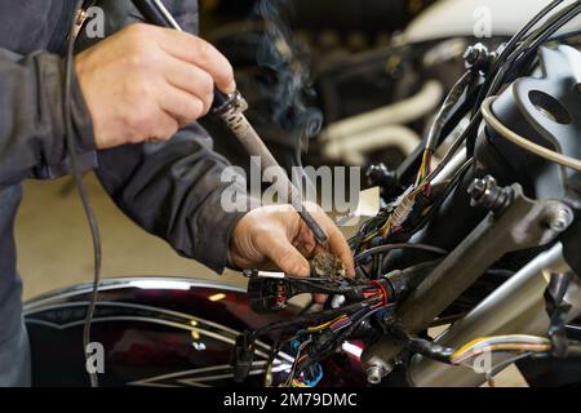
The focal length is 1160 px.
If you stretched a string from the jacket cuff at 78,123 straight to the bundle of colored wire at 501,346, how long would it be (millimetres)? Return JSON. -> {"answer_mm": 348}
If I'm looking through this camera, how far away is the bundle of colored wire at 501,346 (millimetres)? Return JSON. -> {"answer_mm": 834}
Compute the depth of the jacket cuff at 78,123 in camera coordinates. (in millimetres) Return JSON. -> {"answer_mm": 848}
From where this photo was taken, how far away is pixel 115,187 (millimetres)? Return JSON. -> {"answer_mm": 1180}
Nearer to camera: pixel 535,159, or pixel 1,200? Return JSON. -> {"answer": "pixel 535,159"}
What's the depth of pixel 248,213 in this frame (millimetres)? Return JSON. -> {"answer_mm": 1078}
